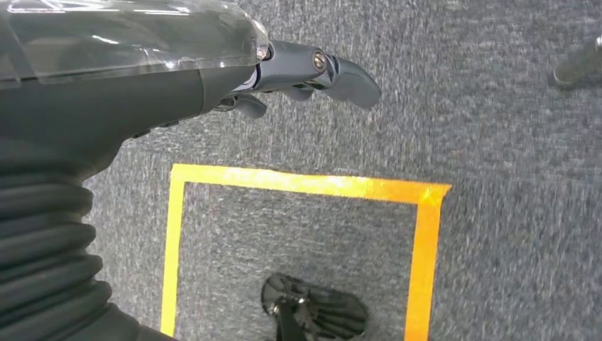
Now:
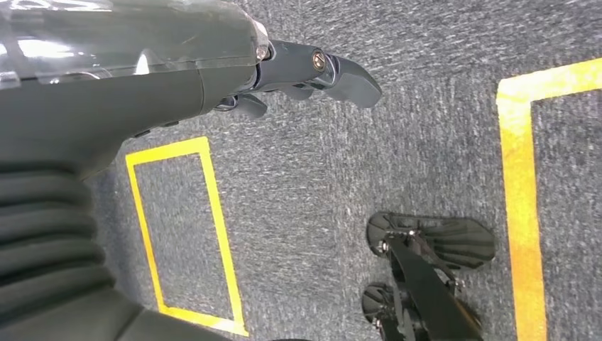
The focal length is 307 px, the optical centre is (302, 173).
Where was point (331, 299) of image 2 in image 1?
out of view
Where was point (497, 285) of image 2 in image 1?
out of view
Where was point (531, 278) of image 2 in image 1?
out of view
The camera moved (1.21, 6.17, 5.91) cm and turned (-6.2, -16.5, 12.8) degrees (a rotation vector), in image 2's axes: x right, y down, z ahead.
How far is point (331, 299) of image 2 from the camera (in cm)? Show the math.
In image 1: out of view, so can't triangulate
Depth ≈ 83.6 cm
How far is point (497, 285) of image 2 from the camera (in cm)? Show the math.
In image 1: out of view, so can't triangulate
Depth ≈ 62.9 cm
